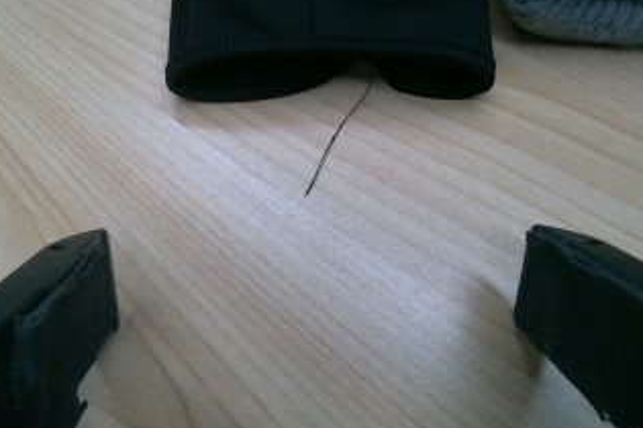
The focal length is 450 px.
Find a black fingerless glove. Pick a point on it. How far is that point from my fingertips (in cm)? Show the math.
Where the fingertips would meet: pixel (310, 239), depth ≈ 11.2 cm
Black fingerless glove: pixel (274, 27), depth ≈ 11.9 cm
Forward = object depth - fingertip depth = 11.9 - 11.2 = 0.7 cm
Right of the fingertips ≈ -0.9 cm
Down from the fingertips ≈ -5.6 cm
Straight-line distance = √(forward² + right² + down²) = √(0.7² + (-0.9)² + (-5.6)²) = 5.7 cm
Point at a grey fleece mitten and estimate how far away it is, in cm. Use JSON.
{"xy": [625, 7], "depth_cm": 12.6}
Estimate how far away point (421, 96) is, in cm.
13.0
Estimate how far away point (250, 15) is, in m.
0.12
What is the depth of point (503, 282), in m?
0.10
